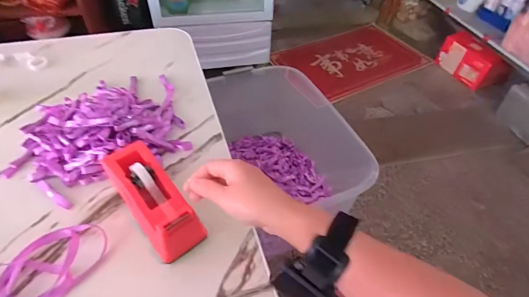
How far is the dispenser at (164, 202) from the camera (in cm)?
39.8
